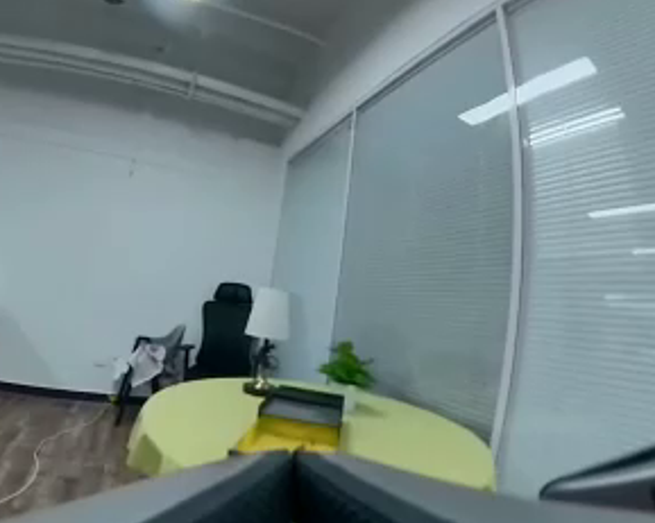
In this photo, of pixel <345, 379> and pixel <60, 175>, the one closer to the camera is pixel <345, 379>.
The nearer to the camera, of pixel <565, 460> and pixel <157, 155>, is pixel <565, 460>.
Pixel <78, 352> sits 229 cm from the camera.
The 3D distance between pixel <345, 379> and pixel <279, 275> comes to 184 cm.
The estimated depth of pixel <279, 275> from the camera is 282 cm.
